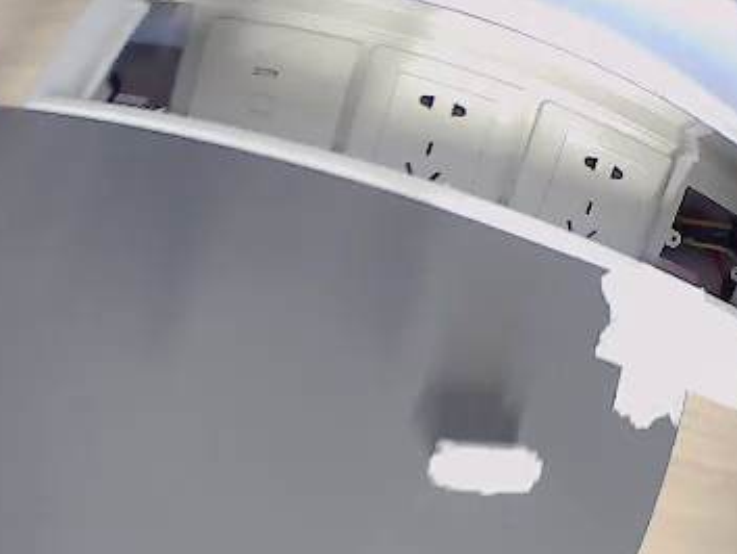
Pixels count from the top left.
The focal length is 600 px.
distance camera the point @ 488,467
A rough figure will do.
Answer: Depth: 162 millimeters.
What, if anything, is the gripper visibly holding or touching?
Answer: Nothing visible
camera to point 398,253 distance pls
A rough figure will do.
Answer: I'd say 175 millimeters.
What depth does the camera see point 288,305 at? A rough figure will do.
Answer: About 170 millimeters from the camera.
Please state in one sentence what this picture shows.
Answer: The picture shows a tilted close view of a grey surface with irregular white patches, beside a white-framed strip containing power sockets and some exposed wiring.
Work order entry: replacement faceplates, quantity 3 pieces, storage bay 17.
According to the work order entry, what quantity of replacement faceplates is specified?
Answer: 3 pieces
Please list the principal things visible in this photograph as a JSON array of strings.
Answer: ["power sockets", "white panel frame", "exposed wires", "grey surface", "white patches", "light wood-coloured surface"]
What's the depth of point 275,336 in this frame? A rough figure will do.
Answer: That's 168 millimeters.
